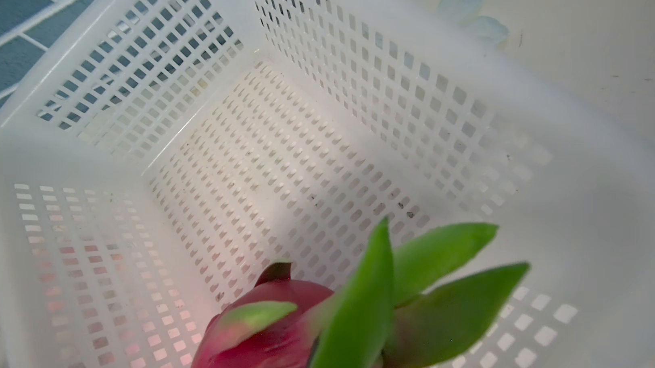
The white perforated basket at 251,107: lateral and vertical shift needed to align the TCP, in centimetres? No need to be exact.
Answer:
left by 8cm, up by 4cm
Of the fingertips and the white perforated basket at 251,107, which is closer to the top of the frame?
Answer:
the white perforated basket at 251,107
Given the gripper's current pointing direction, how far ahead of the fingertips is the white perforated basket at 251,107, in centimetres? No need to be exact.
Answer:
around 22cm
